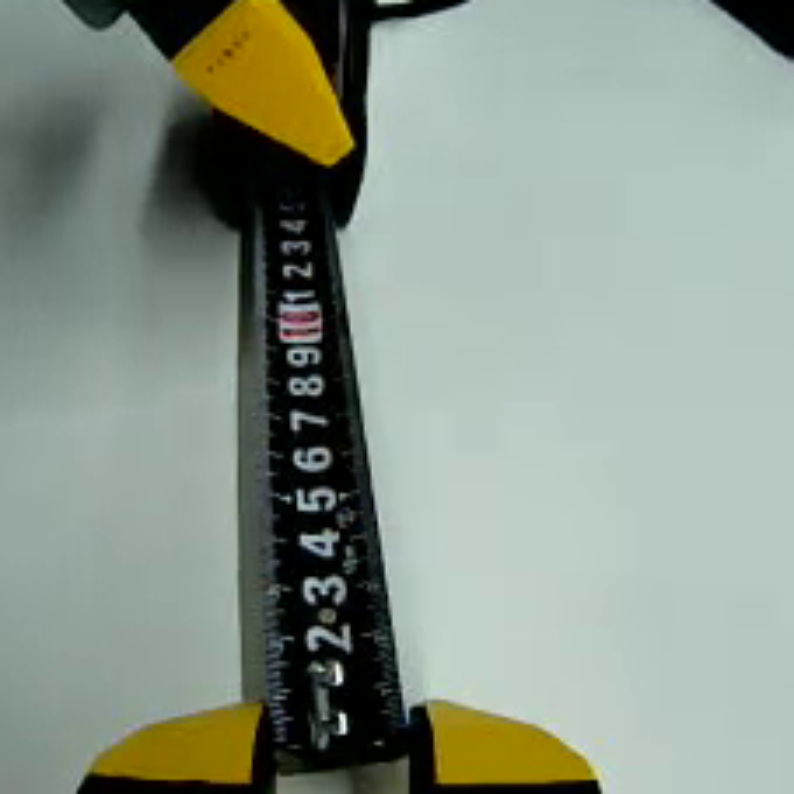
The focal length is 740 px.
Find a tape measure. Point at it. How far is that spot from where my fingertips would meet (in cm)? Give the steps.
Where the fingertips would meet: at (367, 682), depth ≈ 12.5 cm
Tape measure: at (330, 690), depth ≈ 11.3 cm
Ahead = object depth − fingertip depth = 11.3 − 12.5 = -1.2 cm
Right of the fingertips ≈ -0.6 cm
Down from the fingertips ≈ -0.4 cm
Total distance = √(ahead² + right² + down²) = √((-1.2)² + (-0.6)² + (-0.4)²) = 1.4 cm
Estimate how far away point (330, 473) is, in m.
0.144
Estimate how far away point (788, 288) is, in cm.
22.8
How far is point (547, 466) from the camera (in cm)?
17.4
